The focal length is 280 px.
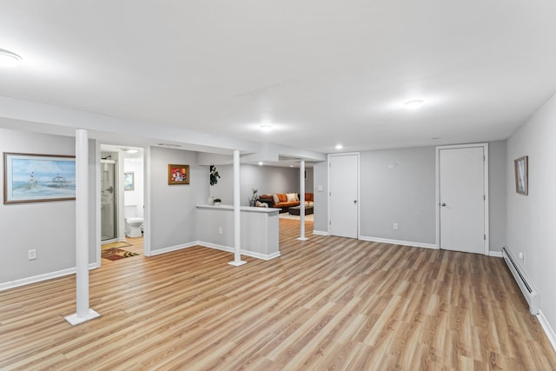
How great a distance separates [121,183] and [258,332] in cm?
560

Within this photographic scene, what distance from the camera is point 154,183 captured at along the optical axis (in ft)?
17.6

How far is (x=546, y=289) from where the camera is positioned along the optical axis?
2633mm

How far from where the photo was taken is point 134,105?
276cm

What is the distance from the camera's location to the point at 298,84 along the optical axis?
2.20 m

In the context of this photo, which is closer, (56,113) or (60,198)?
(56,113)

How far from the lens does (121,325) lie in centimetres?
272

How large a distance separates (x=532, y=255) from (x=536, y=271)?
0.72 ft

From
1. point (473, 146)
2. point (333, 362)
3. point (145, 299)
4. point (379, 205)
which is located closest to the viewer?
point (333, 362)

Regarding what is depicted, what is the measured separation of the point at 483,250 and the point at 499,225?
55 cm

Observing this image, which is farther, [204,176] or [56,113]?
[204,176]

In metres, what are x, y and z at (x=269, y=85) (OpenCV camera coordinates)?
(-0.06, -0.78, 2.22)

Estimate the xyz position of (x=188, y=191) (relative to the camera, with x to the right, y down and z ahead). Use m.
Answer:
(-1.90, 0.13, 6.00)

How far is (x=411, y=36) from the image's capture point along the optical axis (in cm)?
146

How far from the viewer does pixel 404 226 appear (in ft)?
20.3

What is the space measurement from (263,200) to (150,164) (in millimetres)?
5781

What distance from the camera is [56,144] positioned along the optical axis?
4.12 m

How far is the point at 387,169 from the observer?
6406 mm

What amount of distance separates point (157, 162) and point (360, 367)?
15.7ft

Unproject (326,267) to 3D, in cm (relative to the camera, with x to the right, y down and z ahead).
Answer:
(78, 133, 461)

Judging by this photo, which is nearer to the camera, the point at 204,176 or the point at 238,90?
the point at 238,90

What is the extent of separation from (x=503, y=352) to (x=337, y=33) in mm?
2739

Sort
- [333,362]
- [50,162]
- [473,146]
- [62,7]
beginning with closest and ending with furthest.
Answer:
[62,7], [333,362], [50,162], [473,146]
